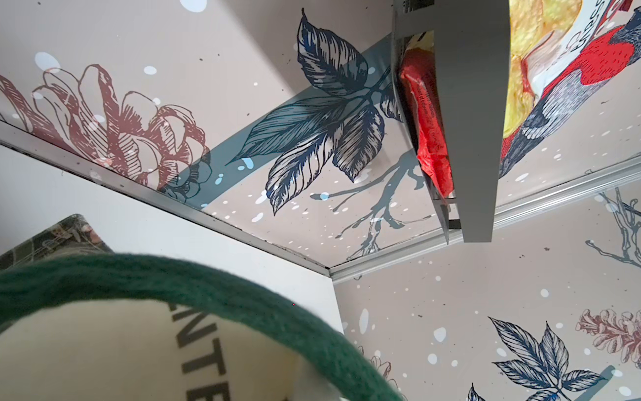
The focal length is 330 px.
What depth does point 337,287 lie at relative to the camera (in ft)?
3.344

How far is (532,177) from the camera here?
767 mm

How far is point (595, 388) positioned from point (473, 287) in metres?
0.286

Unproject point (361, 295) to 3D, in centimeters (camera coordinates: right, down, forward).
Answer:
(12.0, 26.6, 97.8)

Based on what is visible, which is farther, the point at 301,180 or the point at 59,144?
the point at 301,180

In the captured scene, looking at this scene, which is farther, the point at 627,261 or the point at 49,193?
the point at 627,261

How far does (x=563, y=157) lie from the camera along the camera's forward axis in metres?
0.724

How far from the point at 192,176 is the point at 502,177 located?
618 millimetres

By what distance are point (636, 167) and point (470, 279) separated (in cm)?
41.3

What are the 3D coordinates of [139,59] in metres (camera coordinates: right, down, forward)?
(-0.171, -0.123, 0.311)

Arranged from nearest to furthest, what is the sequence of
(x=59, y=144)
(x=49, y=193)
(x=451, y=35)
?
(x=451, y=35)
(x=49, y=193)
(x=59, y=144)

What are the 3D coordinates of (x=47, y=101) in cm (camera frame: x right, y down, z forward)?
(-26.6, -8.9, 31.2)

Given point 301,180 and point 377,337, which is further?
point 377,337

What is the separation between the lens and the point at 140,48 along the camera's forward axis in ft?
0.997

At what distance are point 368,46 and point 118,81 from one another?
0.262 metres

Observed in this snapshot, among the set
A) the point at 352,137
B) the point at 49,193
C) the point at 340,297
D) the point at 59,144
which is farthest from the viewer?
the point at 340,297

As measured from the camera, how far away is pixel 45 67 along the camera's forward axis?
0.945 feet

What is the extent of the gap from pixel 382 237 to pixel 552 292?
0.395 m

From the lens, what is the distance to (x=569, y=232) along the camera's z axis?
812 mm

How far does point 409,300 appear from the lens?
0.914 meters

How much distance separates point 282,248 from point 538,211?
2.071ft

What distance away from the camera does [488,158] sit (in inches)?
10.51

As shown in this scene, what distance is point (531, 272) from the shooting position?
32.18 inches
